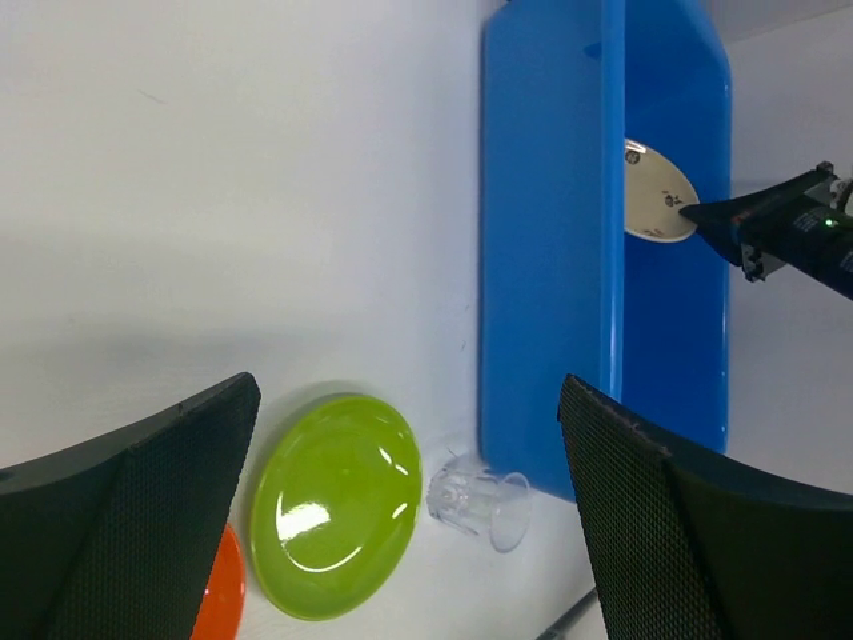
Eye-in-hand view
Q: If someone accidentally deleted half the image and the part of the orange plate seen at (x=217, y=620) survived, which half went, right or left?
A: right
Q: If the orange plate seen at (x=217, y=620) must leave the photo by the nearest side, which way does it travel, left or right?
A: left
